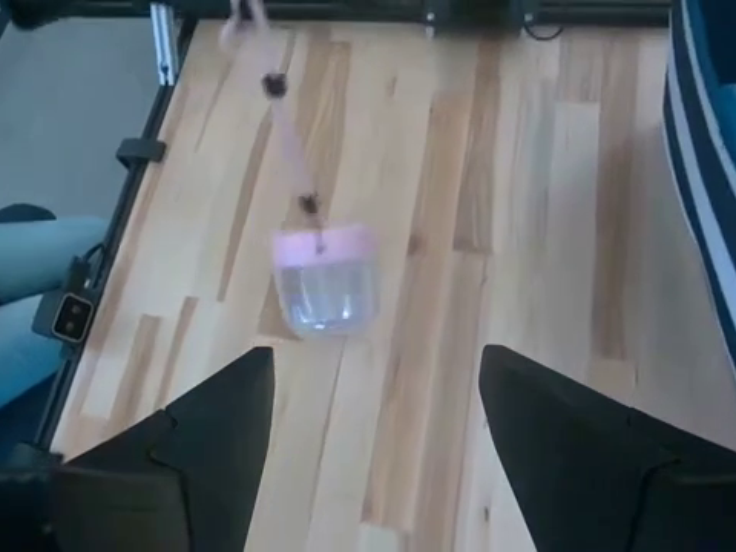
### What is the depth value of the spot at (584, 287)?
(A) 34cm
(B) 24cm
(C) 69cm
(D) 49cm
(D)

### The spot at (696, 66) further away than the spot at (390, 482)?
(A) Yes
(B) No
(B)

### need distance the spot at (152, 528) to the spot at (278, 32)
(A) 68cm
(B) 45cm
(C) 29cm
(A)

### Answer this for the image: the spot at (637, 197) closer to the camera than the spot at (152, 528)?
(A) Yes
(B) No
(B)

